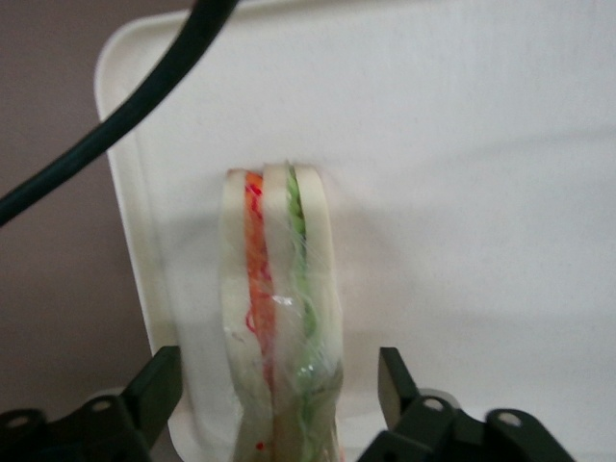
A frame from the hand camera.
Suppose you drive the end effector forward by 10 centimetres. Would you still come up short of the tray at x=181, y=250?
No.
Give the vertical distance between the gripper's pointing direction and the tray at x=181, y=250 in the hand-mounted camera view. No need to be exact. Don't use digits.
Four centimetres up.
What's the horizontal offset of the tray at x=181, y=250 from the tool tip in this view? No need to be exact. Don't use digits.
Six centimetres left.
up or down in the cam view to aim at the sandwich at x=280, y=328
Up.
